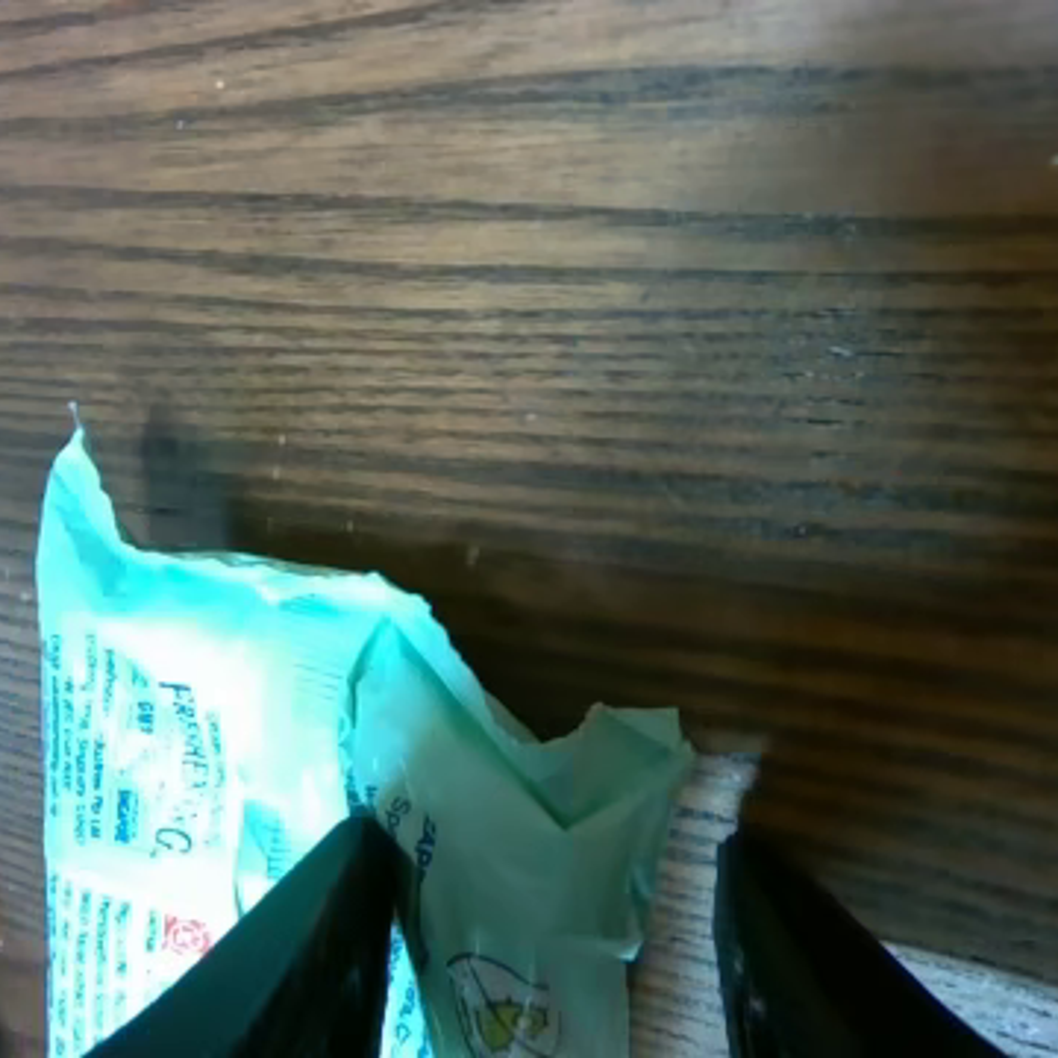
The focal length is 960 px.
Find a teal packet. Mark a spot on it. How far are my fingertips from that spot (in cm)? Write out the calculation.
Where the fingertips would meet: at (563, 874), depth: about 9.5 cm
Teal packet: at (268, 700), depth: about 9.2 cm
Forward = object depth - fingertip depth = 9.2 - 9.5 = -0.3 cm
Right of the fingertips: about -2.8 cm
Down from the fingertips: about -1.8 cm
Distance = sqrt(forward^2 + right^2 + down^2) = sqrt((-0.3)^2 + (-2.8)^2 + (-1.8)^2) = 3.3 cm
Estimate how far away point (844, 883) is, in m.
0.09
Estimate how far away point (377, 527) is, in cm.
10.4
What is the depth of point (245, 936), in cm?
6.8
